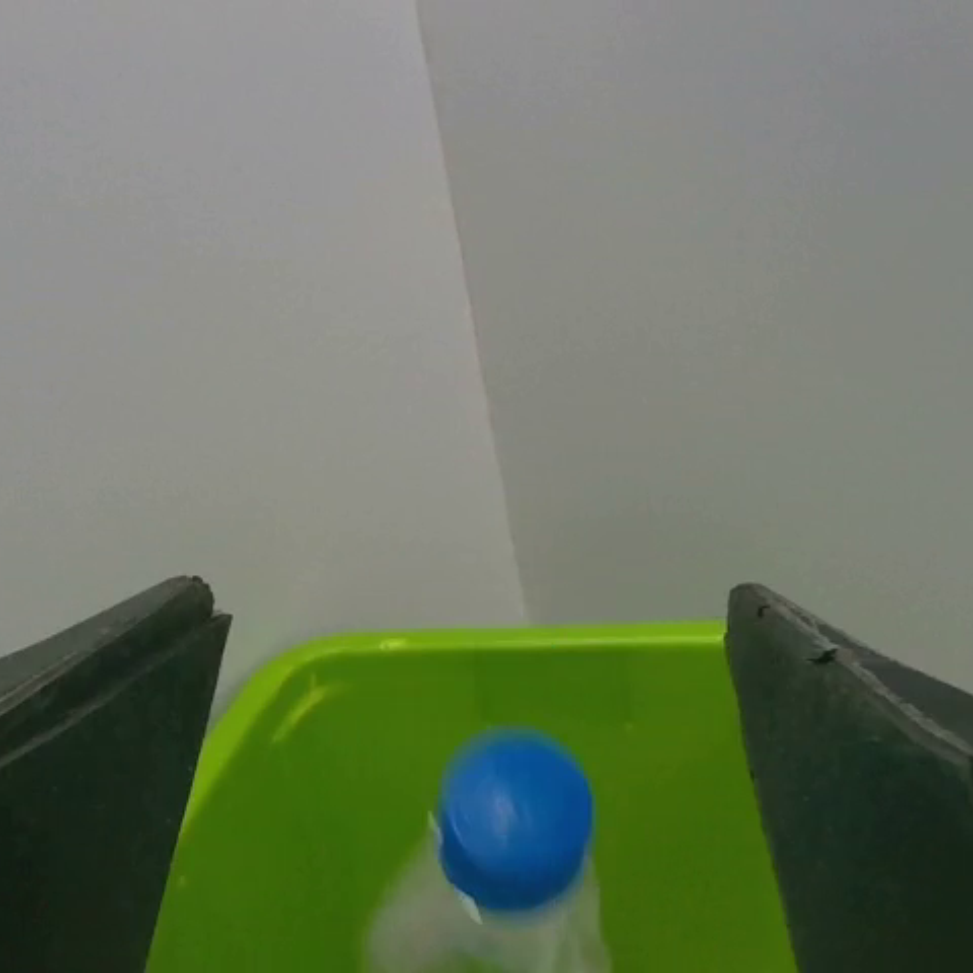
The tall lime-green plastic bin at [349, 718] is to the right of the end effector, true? no
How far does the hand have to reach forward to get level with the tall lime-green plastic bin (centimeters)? about 11.9 cm
